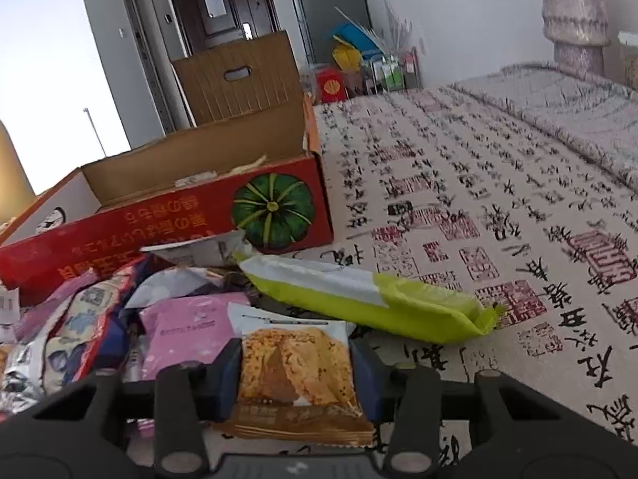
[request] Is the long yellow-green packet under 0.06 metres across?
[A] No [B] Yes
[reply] B
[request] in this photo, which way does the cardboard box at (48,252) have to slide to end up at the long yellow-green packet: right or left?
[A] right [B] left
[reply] A
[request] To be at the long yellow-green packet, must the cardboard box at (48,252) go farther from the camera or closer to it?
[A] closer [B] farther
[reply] A
